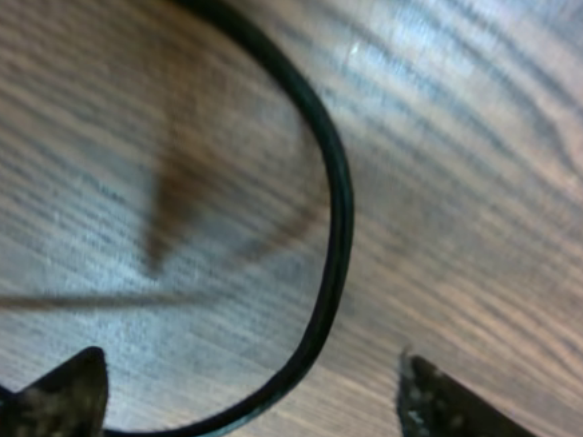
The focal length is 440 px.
[request] Estimate, in the real 3D scene, the distance from the surface at x=395, y=19 to the surface at x=54, y=55.
[reply] 6.8 centimetres
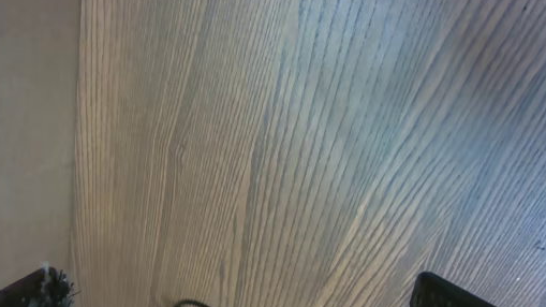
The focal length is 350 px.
[request] Estimate, in the real 3D scene, the distance from the surface at x=319, y=265 to the surface at x=520, y=246.
[reply] 18.0 centimetres
